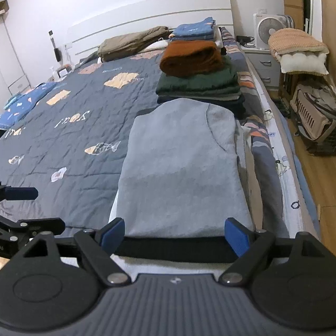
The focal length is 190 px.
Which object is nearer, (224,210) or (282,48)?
(224,210)

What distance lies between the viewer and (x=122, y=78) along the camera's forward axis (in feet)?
3.29

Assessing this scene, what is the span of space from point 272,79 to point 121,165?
1.64 m

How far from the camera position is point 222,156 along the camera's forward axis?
28.0cm

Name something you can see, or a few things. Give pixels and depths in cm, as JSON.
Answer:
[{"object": "pet crate", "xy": [319, 116], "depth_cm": 82.5}, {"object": "folded grey garment", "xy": [185, 171], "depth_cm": 29.6}, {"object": "fan", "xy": [266, 27], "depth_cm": 112.7}, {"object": "folded black garment", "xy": [174, 250], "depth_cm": 28.5}]

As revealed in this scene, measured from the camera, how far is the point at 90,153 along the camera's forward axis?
56.3cm

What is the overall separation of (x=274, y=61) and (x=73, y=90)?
160.4 cm

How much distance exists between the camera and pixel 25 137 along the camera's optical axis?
831 mm

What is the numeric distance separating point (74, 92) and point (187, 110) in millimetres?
1035

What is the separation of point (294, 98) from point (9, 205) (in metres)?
1.64

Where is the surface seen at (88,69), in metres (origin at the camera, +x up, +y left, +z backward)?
(0.878, 0.712, -1.476)

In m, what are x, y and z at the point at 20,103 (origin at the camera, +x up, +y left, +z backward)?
(0.549, 1.237, -1.233)

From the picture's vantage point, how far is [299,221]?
0.33 m

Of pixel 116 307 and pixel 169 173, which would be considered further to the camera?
pixel 169 173

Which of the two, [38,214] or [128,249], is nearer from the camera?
[128,249]

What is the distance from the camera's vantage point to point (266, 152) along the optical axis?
463 mm

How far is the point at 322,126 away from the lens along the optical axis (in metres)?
0.81

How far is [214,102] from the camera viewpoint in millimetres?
543
